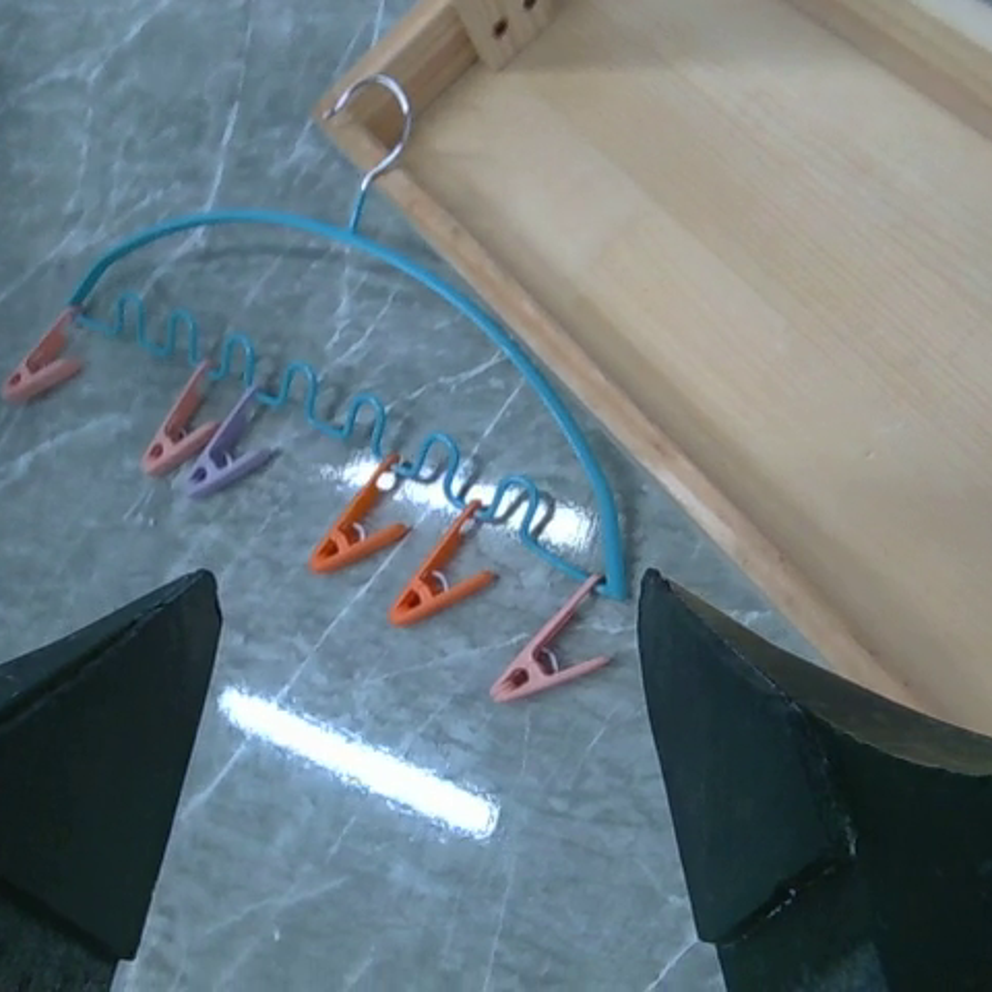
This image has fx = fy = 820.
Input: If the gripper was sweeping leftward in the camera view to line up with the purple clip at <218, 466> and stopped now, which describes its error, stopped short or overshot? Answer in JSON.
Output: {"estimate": "stopped short"}
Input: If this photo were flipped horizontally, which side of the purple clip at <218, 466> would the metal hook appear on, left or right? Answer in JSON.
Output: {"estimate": "left"}
